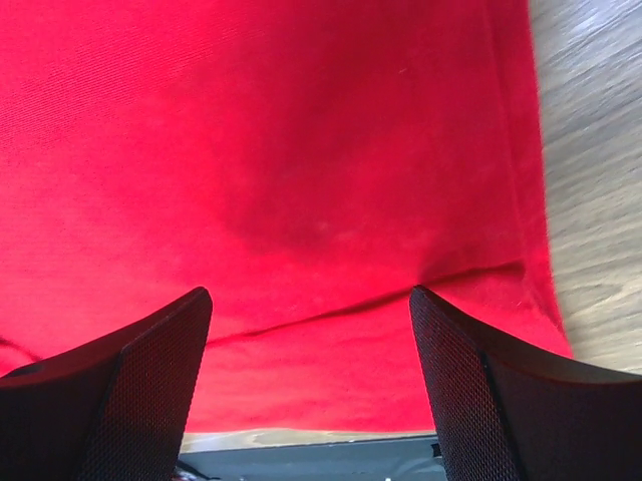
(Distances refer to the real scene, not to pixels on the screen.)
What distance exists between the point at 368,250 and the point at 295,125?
0.054 m

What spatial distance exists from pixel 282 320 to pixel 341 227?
0.247 ft

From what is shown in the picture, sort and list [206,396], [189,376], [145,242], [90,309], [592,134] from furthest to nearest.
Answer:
1. [206,396]
2. [90,309]
3. [145,242]
4. [189,376]
5. [592,134]

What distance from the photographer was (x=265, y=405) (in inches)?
10.94

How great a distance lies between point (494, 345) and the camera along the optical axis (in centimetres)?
8.8

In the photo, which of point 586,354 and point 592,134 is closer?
point 592,134

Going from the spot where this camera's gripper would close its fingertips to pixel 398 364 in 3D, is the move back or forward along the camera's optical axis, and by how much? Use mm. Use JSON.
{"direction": "forward", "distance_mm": 54}

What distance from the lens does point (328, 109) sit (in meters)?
0.108

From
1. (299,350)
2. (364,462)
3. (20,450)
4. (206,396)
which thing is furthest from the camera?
(364,462)

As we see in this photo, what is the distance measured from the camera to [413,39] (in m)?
0.092

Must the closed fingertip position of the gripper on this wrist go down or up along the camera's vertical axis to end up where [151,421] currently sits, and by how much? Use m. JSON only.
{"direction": "down", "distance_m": 0.026}

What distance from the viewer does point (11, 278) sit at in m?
0.219

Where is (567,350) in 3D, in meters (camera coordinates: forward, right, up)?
(0.168, 0.105, -0.046)

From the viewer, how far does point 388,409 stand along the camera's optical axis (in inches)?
9.54

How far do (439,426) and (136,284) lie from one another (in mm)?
155

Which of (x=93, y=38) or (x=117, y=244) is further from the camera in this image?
(x=117, y=244)

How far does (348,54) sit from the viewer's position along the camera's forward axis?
0.097 m

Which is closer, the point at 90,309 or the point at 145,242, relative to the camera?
the point at 145,242

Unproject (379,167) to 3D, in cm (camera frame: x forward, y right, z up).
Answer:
(11.8, 1.7, 2.2)

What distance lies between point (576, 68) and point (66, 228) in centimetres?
19.7

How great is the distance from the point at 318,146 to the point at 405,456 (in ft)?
1.003

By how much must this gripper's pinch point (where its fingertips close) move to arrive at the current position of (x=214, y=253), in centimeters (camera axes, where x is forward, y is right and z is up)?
(1.3, -3.9, 1.5)

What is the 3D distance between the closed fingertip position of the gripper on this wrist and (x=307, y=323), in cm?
4.3

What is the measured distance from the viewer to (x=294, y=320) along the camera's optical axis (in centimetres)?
19.2

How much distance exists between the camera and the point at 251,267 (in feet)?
0.540

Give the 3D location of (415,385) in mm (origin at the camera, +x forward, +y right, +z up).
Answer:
(216, 51, -79)

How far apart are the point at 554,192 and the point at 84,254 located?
7.74 inches
